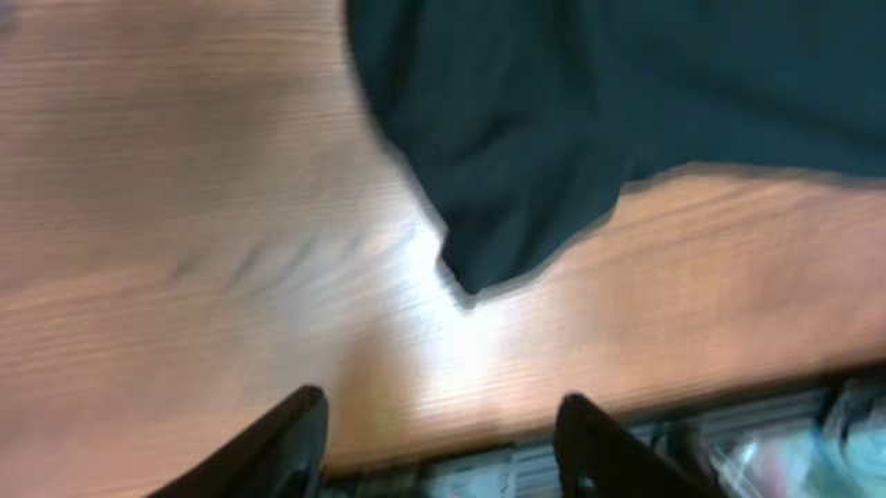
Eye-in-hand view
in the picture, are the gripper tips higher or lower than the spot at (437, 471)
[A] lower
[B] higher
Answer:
B
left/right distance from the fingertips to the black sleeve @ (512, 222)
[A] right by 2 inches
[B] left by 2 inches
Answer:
A
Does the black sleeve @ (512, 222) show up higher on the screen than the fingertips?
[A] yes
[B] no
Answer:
A
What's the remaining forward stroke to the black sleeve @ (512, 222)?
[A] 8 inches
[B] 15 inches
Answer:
A
